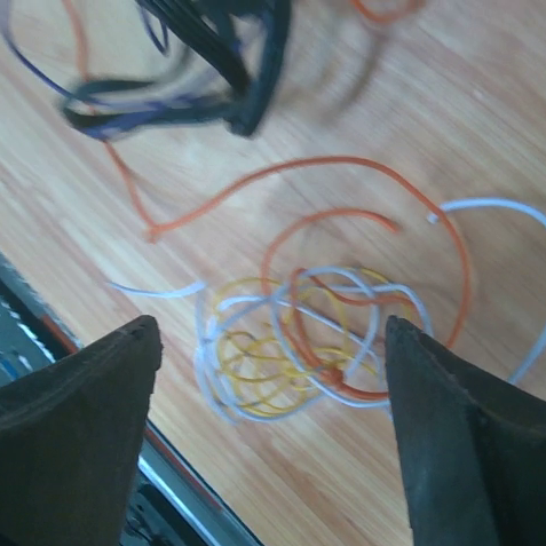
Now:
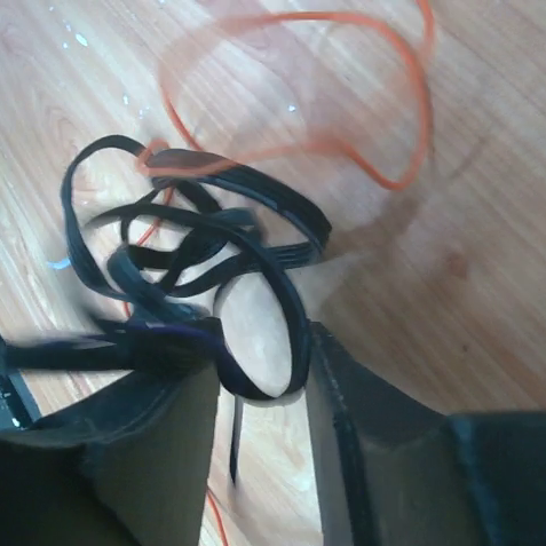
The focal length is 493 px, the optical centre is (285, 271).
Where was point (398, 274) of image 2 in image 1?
out of view
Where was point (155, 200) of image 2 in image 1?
out of view
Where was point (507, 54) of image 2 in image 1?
out of view
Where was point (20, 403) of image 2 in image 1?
out of view
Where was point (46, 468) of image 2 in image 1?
on the gripper
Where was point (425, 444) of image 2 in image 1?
on the gripper
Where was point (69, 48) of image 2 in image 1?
out of view
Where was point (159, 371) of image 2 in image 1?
on the gripper
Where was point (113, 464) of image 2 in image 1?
on the gripper
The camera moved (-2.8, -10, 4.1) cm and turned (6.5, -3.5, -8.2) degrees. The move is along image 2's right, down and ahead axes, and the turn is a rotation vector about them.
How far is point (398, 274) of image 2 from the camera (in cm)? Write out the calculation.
In image 1: out of view, so can't triangulate
Estimated depth ≈ 13.1 cm
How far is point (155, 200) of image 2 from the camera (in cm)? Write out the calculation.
In image 1: out of view, so can't triangulate
Estimated depth ≈ 18.7 cm
